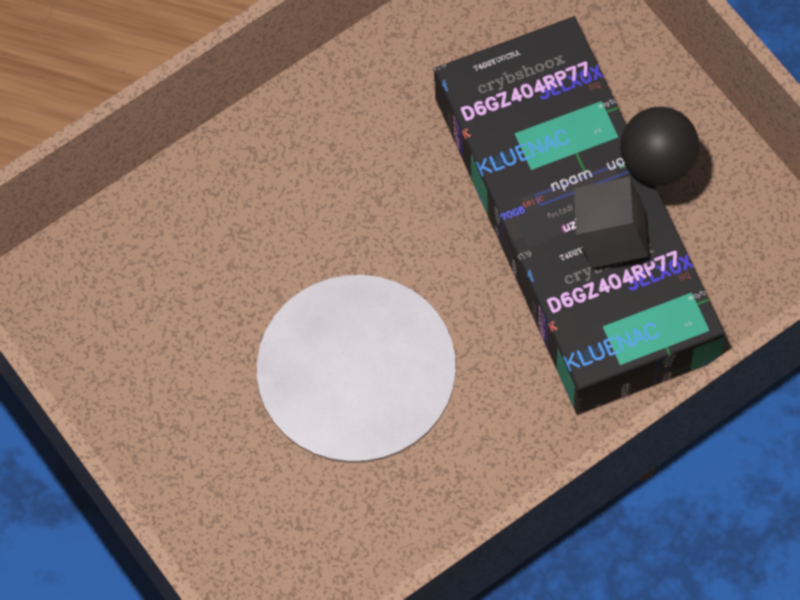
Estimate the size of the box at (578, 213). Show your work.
Actual span ≈ 19.5 cm
Opposite edges: (502, 42), (655, 384)
Apparent span = √((655 − 502)² + (384 − 42)²) = 375 px
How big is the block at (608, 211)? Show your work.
Actual span ≈ 4.0 cm
Opposite edges: (602, 182), (618, 261)
Apparent span = √((618 − 602)² + (261 − 182)²) = 81 px
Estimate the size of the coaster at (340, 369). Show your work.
Actual span ≈ 10.0 cm
Opposite edges: (257, 369), (454, 369)
Apparent span = 454 − 257 = 197 px
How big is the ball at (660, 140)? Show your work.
Actual span ≈ 3.9 cm
Opposite edges: (660, 106), (660, 185)
Apparent span = 185 − 106 = 79 px
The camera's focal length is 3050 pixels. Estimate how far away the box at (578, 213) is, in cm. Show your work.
Distance = focal length × actual span / apparent span = 3050 × 19.5 / 375 = 158.6 cm
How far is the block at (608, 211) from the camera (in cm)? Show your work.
Distance = focal length × actual span / apparent span = 3050 × 4.0 / 81 = 150.6 cm
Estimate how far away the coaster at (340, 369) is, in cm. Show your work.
Distance = focal length × actual span / apparent span = 3050 × 10.0 / 197 = 154.8 cm
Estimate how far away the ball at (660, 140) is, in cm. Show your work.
Distance = focal length × actual span / apparent span = 3050 × 3.9 / 79 = 150.6 cm
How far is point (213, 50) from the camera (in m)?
1.544
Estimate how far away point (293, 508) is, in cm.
152.2
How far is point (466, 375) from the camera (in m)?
1.546
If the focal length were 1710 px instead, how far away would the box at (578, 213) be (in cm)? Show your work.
Distance = focal length × actual span / apparent span = 1710 × 19.5 / 375 = 88.9 cm
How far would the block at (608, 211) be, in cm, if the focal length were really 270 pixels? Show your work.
Distance = focal length × actual span / apparent span = 270 × 4.0 / 81 = 13.3 cm
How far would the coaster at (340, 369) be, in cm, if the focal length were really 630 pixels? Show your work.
Distance = focal length × actual span / apparent span = 630 × 10.0 / 197 = 32.0 cm
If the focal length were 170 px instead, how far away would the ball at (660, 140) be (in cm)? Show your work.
Distance = focal length × actual span / apparent span = 170 × 3.9 / 79 = 8.4 cm
